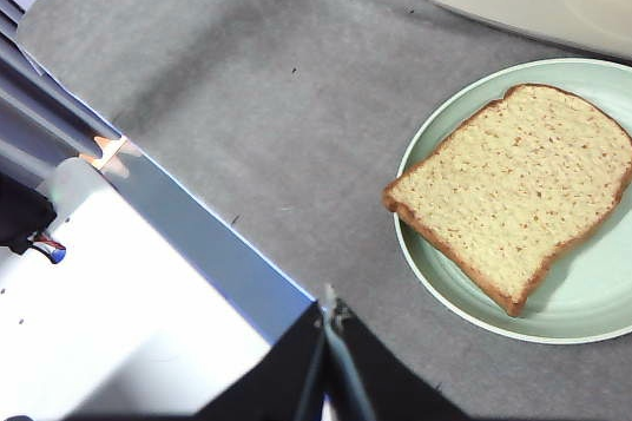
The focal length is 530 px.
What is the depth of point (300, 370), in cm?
9.3
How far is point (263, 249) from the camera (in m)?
0.430
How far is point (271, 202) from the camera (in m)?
0.448
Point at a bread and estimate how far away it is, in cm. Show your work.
Position in the image: (525, 179)
Edge pixels: (447, 256), (587, 102)
Size in the image = √((587 − 447)² + (256 − 102)²) = 208 px
True size ≈ 14.1 cm
Depth = focal length × true size / size in the image = 530 × 14.1 / 208 = 35.9 cm
